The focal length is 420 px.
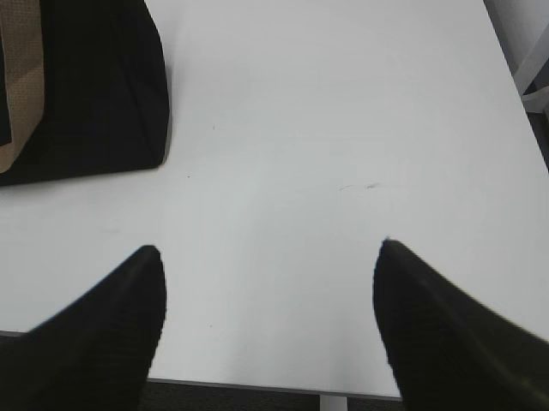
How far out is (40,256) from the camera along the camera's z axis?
354mm

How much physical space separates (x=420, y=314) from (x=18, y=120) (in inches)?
13.27

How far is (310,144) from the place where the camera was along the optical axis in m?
0.424

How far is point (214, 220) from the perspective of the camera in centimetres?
37.5

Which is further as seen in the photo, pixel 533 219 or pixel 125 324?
pixel 533 219

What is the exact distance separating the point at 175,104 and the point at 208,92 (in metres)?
0.039

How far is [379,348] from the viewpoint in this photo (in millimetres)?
318

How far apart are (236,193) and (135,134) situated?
103mm

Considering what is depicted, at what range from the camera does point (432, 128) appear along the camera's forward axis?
0.439 meters

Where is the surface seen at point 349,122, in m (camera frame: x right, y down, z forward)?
(0.077, -0.071, 0.441)

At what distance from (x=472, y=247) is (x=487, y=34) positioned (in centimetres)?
30.2

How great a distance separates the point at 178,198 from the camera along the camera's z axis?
1.269 ft

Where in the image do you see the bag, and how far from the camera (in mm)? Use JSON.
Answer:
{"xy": [86, 85], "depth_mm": 328}

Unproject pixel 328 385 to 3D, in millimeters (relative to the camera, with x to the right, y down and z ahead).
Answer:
(37, 141, 304)

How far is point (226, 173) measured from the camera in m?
0.403

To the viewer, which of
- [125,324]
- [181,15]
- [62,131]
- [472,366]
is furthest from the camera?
[181,15]

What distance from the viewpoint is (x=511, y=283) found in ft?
1.142
